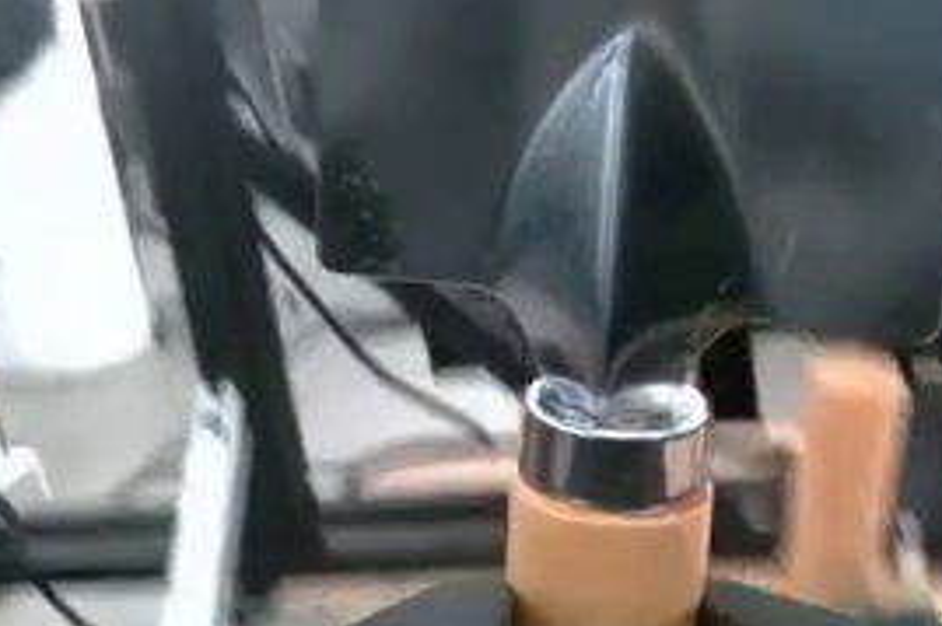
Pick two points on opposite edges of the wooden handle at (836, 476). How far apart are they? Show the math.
True span ≈ 1.8 cm
Endpoints: (791, 475), (896, 479)
Span in pixels = √((896 - 791)² + (479 - 475)²) = 105 px
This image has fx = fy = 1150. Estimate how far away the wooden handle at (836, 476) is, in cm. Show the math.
Depth = focal length × true span / span in pixels = 1150 × 1.8 / 105 = 19.7 cm
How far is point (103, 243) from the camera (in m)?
4.101
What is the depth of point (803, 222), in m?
0.091
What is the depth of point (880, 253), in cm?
9.1
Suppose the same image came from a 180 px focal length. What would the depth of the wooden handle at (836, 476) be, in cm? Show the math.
Depth = focal length × true span / span in pixels = 180 × 1.8 / 105 = 3.1 cm
